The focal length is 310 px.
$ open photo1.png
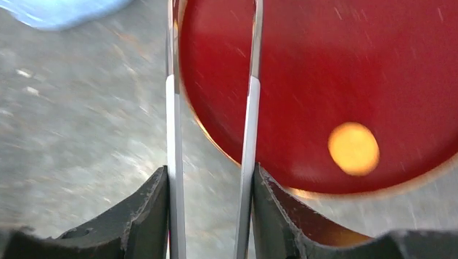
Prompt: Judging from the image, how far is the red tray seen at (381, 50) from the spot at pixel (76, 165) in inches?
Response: Roughly 13.4 inches.

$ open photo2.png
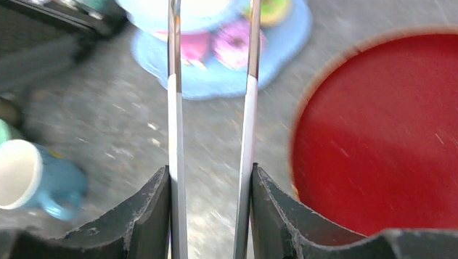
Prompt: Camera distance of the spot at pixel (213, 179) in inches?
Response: Roughly 15.9 inches.

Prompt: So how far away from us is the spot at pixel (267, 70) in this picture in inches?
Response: Roughly 16.3 inches.

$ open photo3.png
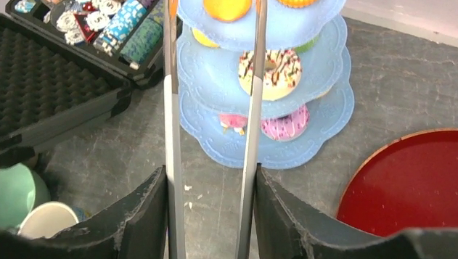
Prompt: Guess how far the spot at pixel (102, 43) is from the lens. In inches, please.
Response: Roughly 18.6 inches.

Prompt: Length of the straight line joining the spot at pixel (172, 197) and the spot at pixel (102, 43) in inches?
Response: Roughly 16.3 inches.

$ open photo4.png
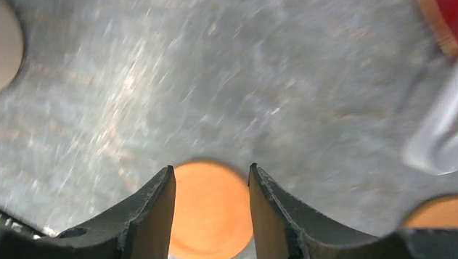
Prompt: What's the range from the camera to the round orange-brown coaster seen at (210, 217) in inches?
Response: Roughly 10.2 inches.

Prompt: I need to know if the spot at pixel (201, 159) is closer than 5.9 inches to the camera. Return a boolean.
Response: False

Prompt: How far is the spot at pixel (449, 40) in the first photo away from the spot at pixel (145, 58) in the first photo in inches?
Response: Roughly 11.7 inches.

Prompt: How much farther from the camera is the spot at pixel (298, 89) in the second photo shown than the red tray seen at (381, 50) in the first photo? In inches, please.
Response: 4.3 inches.

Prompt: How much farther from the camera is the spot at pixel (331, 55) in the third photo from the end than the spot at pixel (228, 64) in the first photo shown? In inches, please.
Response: 3.7 inches.

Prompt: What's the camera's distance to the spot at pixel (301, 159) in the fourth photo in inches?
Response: Roughly 10.0 inches.

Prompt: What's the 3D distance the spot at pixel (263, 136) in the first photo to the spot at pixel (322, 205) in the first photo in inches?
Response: Roughly 3.4 inches.

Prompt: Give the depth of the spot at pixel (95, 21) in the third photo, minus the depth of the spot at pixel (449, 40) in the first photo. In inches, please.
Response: 7.9 inches.

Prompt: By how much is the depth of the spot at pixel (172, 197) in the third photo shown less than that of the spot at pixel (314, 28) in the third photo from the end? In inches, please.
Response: 12.0 inches.

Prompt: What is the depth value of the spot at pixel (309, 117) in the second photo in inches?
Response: Roughly 15.4 inches.

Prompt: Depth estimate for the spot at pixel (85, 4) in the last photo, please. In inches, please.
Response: Roughly 9.6 inches.

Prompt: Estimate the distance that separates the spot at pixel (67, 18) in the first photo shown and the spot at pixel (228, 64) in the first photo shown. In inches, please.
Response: Roughly 7.4 inches.

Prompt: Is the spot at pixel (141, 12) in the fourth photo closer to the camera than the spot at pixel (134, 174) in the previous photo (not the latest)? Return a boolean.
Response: True

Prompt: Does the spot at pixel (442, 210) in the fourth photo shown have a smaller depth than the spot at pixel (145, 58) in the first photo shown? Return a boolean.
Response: True

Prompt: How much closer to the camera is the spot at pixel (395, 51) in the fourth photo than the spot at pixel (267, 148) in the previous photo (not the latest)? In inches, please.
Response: 7.8 inches.

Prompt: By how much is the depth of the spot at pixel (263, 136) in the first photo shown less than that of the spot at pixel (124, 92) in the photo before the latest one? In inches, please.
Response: 4.9 inches.

